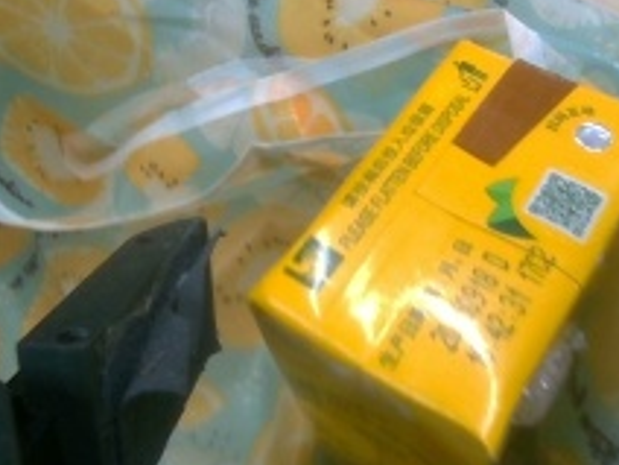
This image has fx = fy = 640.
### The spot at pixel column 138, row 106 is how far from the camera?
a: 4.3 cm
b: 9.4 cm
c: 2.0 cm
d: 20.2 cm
d: 20.2 cm

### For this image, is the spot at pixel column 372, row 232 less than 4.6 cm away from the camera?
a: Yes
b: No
b: No

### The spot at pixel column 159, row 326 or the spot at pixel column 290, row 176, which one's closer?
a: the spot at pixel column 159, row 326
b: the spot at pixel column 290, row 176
a: the spot at pixel column 159, row 326

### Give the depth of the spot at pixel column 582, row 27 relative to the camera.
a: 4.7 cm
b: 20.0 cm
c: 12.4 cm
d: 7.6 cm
b: 20.0 cm

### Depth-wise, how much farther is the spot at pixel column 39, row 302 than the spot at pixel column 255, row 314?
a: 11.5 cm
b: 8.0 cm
a: 11.5 cm

